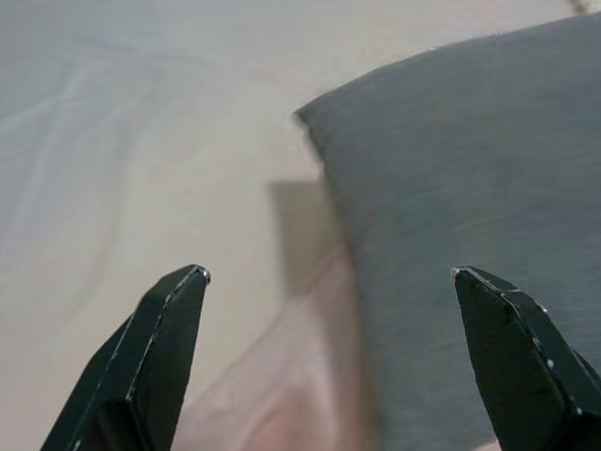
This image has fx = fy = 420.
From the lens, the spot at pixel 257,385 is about 29.7 centimetres away.
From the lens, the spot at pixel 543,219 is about 19.9 centimetres away.
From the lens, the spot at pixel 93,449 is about 6.2 centimetres away.
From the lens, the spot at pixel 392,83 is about 28.1 centimetres away.
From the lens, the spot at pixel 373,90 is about 28.6 centimetres away.
